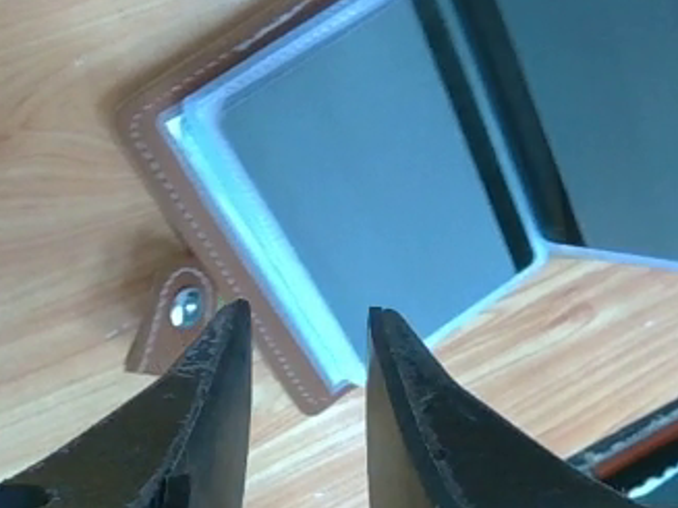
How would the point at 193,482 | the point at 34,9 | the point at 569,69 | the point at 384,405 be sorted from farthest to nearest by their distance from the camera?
the point at 569,69 → the point at 34,9 → the point at 384,405 → the point at 193,482

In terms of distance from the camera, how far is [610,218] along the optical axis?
219 millimetres

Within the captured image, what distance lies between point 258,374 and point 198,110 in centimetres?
7.7

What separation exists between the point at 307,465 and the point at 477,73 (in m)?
0.119

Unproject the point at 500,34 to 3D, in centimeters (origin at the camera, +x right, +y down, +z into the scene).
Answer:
(3.7, -5.0, 20.2)

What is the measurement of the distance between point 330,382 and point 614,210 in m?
0.083

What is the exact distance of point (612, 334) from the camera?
0.285m

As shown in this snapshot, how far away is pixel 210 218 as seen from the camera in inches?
7.82

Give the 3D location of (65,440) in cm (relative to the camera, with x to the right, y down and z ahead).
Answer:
(-6.6, 4.5, 21.6)

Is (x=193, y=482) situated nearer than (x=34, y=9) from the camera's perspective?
Yes

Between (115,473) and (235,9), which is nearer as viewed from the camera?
(115,473)

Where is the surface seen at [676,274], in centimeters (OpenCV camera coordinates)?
(10.7, 0.6, 28.5)

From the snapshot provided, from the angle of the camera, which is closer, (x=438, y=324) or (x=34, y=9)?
(x=34, y=9)

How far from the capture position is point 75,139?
184 millimetres

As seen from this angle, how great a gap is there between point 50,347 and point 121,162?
1.84 inches

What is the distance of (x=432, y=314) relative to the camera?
0.234 metres

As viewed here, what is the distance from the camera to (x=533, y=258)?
0.242 m

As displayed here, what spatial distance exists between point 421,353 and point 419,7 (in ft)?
0.334

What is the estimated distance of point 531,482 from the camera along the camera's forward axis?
0.080 m

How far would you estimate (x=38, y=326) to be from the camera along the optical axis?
200 mm

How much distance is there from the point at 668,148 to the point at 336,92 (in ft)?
0.238

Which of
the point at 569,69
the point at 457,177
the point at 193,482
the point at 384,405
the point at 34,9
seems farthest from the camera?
the point at 457,177

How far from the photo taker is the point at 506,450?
0.092 m
